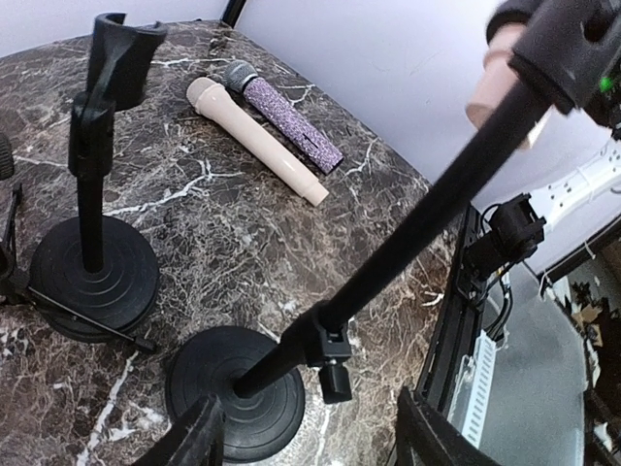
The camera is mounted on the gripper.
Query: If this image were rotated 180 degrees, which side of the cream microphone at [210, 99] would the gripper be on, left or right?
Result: left
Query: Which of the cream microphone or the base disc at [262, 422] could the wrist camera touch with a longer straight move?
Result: the cream microphone
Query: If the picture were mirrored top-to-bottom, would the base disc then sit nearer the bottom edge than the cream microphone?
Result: no
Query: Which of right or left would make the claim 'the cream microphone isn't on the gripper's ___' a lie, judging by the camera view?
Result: left
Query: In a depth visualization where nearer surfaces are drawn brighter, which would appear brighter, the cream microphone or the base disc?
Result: the base disc
